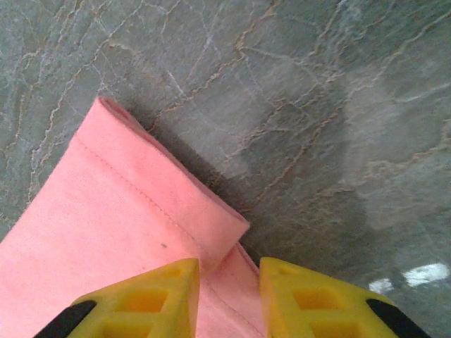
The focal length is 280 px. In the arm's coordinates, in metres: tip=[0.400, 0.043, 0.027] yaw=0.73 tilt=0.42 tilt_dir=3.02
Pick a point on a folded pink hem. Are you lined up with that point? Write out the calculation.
Folded pink hem: pixel (120, 218)
Where the gripper would land: (229, 269)
Gap right in the image ≈ -0.041 m
Gap up in the image ≈ 0.015 m
Image right, in the arm's axes = (cos(yaw), sin(yaw)) = (cos(0.73), sin(0.73)) = (0.745, 0.667)
Image up, in the arm's axes = (-sin(yaw), cos(yaw)) = (-0.667, 0.745)
Move = gap right × image right + gap up × image up = -0.041 × (0.745, 0.667) + 0.015 × (-0.667, 0.745) = (-0.041, -0.016) m
Goal = tip + move = (0.400, 0.043) + (-0.041, -0.016) = (0.359, 0.027) m
Distance to move = √((-0.041)² + (-0.016)²) = 0.044 m
Lined up (within 0.02 m)? 0.044 ≥ 0.02, so no
